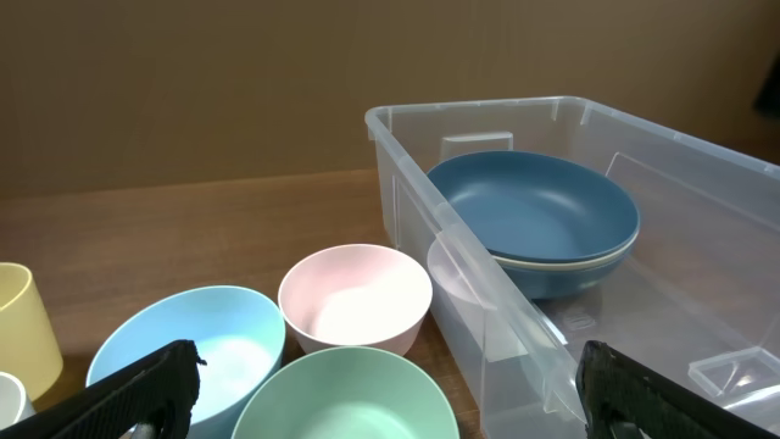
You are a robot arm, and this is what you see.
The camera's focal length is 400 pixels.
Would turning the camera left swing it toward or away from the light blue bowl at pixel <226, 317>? Toward.
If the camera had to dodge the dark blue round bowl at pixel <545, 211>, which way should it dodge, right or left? Left.
